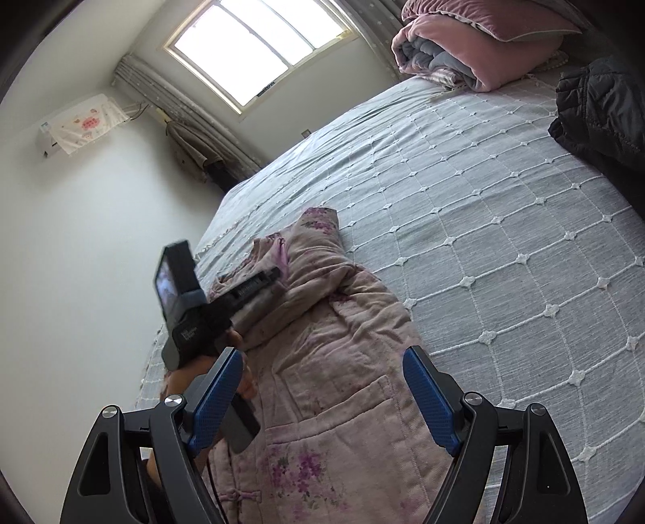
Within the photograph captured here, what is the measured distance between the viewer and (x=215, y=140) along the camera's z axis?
6.559ft

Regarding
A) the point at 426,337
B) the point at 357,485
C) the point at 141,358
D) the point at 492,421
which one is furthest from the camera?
the point at 141,358

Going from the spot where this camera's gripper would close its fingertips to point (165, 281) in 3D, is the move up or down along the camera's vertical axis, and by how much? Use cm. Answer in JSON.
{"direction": "up", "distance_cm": 3.6}

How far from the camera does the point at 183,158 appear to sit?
1.877m

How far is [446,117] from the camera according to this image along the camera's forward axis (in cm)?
47.2

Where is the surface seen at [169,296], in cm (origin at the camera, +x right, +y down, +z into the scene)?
(-15.5, 1.5, 21.5)

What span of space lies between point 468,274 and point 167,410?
0.939 feet

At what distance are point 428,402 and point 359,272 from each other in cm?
23.3

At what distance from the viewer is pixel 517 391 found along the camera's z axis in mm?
145

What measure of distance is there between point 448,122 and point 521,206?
1.183 ft

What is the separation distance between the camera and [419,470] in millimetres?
133

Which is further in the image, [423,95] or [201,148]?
[201,148]

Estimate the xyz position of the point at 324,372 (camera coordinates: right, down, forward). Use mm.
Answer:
(1, 97, 254)

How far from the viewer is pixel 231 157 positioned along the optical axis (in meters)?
2.153

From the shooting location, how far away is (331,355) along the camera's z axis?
0.848ft

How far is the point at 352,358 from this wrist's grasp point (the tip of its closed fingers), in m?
0.118

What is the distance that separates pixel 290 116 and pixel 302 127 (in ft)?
0.568

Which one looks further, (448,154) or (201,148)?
(201,148)

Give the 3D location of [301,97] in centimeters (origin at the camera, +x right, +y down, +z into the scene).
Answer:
(-20.8, -175.6, 188.6)

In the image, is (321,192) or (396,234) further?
(321,192)

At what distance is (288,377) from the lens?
287 mm

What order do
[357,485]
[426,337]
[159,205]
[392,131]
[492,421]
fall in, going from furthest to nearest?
[159,205] > [392,131] > [426,337] > [357,485] > [492,421]

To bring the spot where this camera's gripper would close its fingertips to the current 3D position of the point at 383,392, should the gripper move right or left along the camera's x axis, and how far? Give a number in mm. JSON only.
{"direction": "right", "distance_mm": 51}

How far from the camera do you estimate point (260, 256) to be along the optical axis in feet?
1.868

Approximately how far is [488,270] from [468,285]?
30 mm

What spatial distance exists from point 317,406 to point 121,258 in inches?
73.97

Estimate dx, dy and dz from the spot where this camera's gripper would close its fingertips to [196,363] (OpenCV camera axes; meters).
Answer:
(-0.121, 0.041, 0.076)
